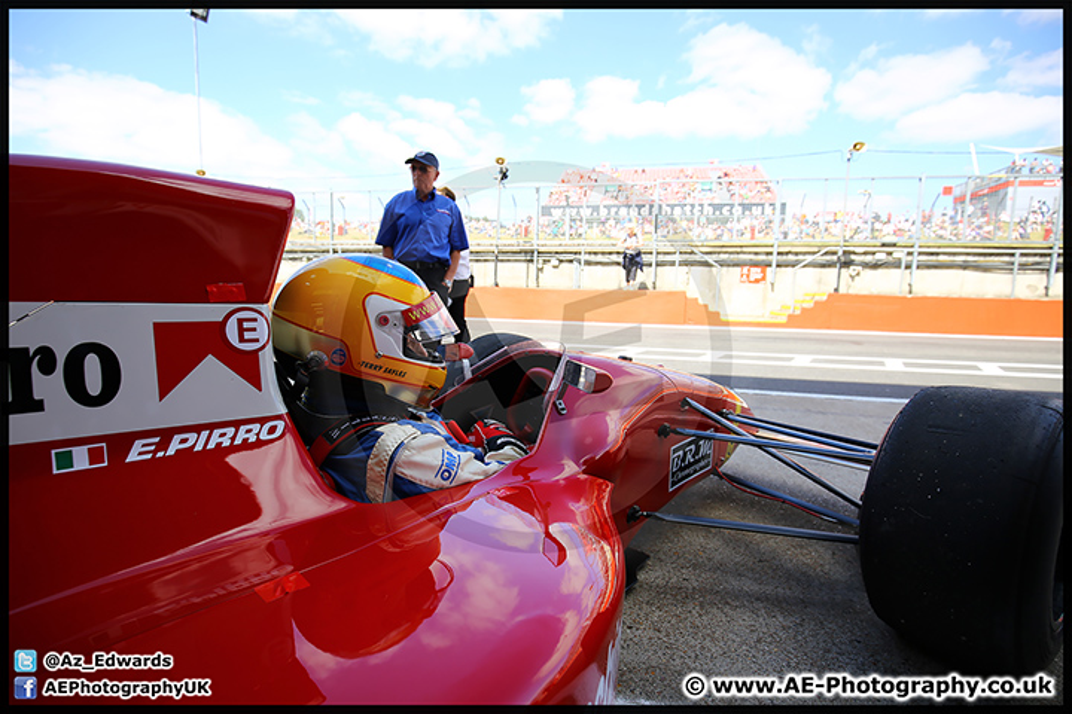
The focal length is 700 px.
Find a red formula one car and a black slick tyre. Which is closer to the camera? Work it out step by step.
Red formula one car: at (436, 573), depth ≈ 131.0 cm
Black slick tyre: at (970, 527), depth ≈ 154.4 cm
Comparison: 131.0 < 154.4
Answer: red formula one car
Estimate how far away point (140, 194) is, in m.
1.21
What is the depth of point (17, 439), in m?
1.14
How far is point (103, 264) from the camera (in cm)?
120.3
